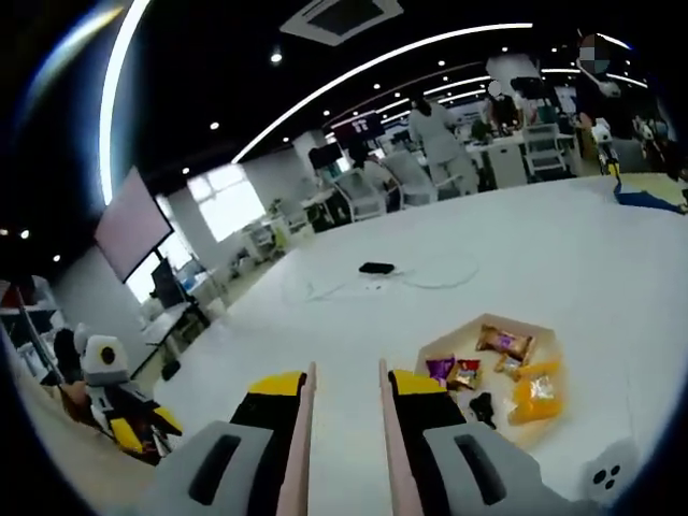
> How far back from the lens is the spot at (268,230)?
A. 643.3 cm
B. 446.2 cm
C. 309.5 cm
B. 446.2 cm
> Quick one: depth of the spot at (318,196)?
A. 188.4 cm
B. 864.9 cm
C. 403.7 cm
C. 403.7 cm
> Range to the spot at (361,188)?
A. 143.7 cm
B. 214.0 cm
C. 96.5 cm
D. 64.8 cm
B. 214.0 cm
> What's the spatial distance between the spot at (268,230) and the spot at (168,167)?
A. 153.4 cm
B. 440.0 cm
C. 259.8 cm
C. 259.8 cm
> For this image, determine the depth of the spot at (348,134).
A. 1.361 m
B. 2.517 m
B. 2.517 m
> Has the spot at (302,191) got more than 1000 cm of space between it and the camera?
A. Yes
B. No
B. No
